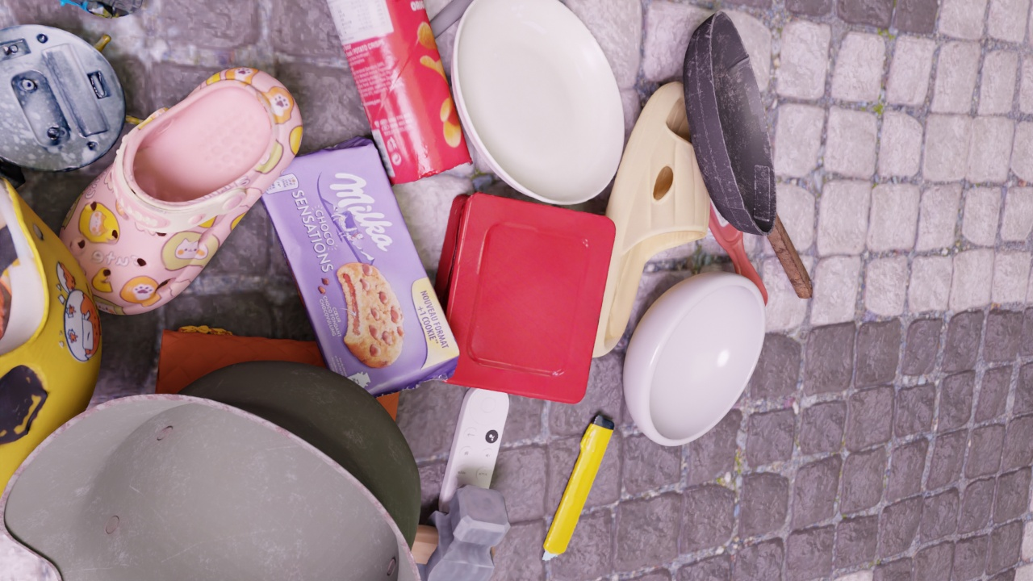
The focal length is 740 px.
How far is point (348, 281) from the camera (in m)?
0.518
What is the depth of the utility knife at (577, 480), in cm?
73.2
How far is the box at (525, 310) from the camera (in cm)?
60.9
